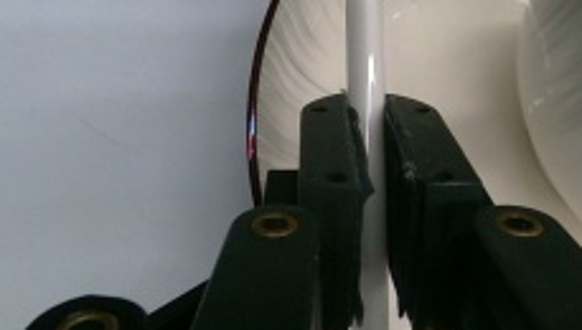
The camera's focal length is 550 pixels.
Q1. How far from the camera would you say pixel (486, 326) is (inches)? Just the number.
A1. 2.7

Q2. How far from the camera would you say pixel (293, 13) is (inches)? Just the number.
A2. 5.3

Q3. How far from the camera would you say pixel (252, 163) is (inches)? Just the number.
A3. 4.5

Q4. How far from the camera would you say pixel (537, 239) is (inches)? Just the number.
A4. 2.7

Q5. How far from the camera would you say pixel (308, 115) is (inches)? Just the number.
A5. 3.9

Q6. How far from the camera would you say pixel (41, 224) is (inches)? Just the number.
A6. 5.2

